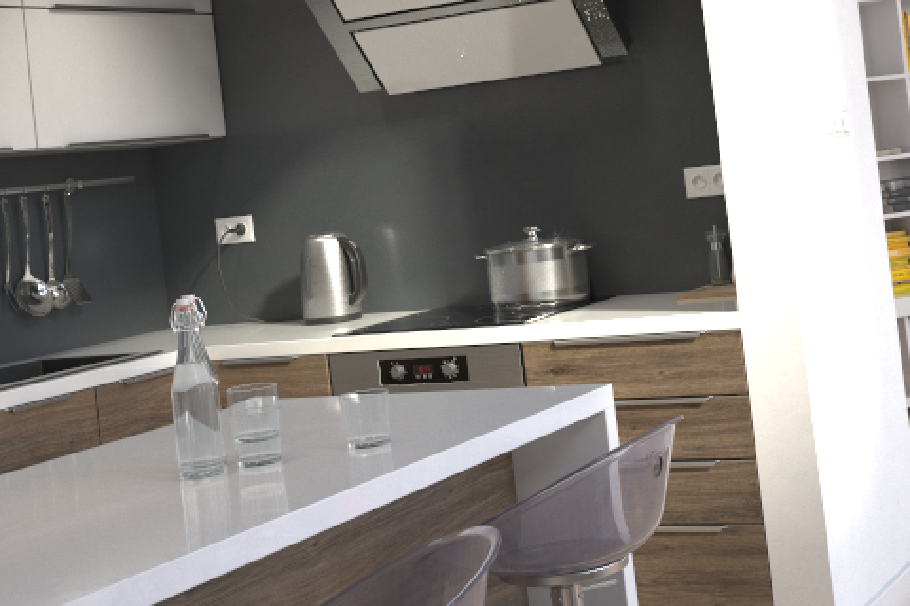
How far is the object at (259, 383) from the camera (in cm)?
258.6
